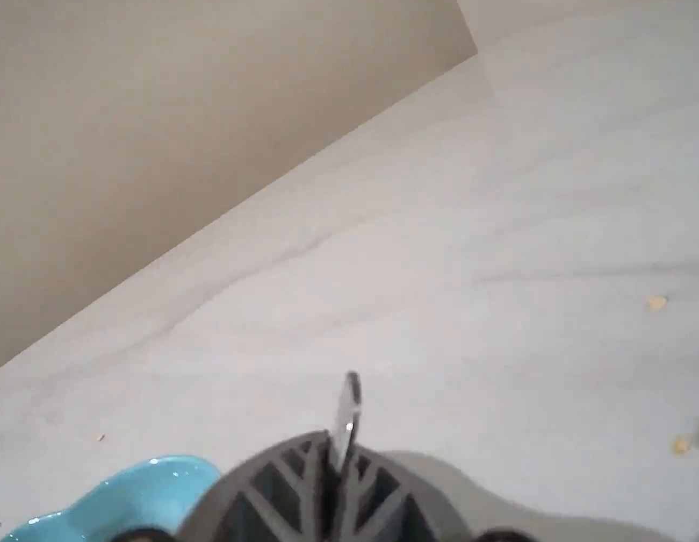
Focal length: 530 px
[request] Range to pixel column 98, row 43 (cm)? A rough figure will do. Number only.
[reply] 82
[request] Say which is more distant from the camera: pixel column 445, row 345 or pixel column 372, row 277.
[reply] pixel column 372, row 277
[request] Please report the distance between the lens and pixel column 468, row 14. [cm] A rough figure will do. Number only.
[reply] 105
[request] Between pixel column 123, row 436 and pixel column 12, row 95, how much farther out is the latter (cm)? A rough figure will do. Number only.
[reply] 43
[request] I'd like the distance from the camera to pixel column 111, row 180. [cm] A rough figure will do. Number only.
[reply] 87
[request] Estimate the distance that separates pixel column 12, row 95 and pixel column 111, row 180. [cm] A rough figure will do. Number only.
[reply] 20
